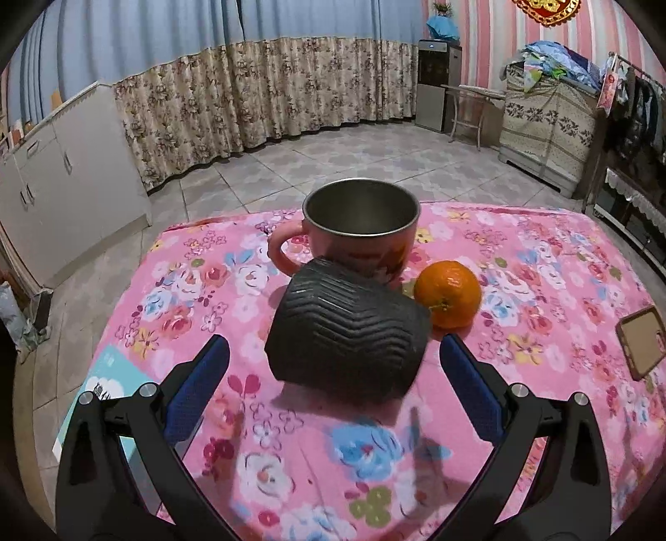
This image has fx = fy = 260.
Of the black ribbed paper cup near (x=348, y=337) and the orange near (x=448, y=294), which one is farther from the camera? The orange, I'd say.
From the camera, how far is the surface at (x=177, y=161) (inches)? 63.5 inches from the camera.
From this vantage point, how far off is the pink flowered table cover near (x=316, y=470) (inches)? It's roughly 4.3 inches from the lens.
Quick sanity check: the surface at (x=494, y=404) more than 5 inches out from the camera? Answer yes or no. No
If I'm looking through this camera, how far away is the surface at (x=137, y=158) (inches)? Approximately 52.4 inches.
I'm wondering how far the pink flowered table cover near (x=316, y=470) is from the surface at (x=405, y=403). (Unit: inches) About 2.6 inches, straight-line.
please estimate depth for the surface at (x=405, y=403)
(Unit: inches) 5.4 inches or so.
